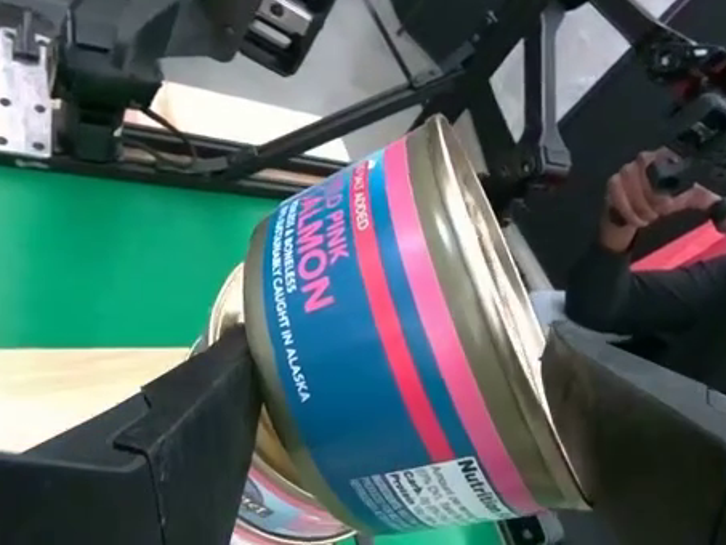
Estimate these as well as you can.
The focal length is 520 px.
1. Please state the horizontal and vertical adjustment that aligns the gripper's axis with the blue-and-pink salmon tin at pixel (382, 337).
left by 0.5 cm and up by 1.4 cm
